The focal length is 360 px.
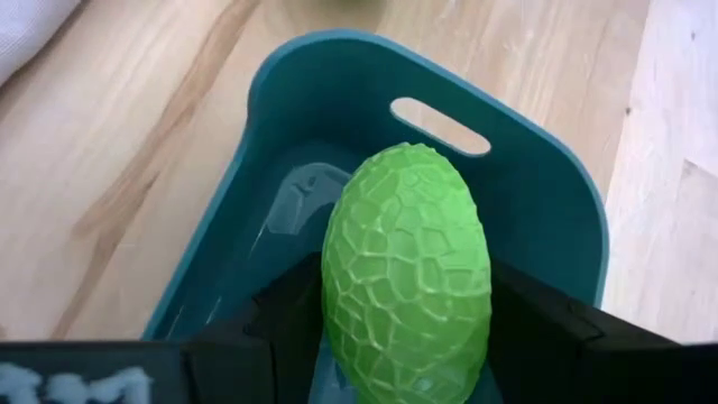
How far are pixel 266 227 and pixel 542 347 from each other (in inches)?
3.64

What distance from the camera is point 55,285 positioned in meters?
0.110

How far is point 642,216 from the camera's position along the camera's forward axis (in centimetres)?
18.8

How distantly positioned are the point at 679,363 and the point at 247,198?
11.0 centimetres

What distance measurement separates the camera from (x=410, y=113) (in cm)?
15.6

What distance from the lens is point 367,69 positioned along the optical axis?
0.306 ft

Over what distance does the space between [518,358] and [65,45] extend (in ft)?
0.535

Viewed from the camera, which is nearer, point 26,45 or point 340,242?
point 340,242

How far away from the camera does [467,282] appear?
75mm

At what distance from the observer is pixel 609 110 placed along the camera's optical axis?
0.192m

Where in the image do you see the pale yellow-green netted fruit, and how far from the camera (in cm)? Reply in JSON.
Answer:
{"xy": [406, 285], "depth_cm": 7.3}

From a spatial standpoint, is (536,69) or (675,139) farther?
(675,139)

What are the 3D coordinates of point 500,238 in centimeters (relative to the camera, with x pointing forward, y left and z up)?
(13.0, -5.0, -1.2)

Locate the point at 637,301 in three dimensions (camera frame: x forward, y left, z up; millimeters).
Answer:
(178, -138, -48)

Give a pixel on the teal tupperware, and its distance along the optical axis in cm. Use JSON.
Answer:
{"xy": [336, 146], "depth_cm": 13.3}

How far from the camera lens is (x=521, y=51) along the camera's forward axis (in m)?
0.180

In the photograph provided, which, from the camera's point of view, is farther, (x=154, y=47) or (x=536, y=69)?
(x=536, y=69)

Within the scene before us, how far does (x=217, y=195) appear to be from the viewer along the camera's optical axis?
92 millimetres

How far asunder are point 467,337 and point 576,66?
17.8 centimetres
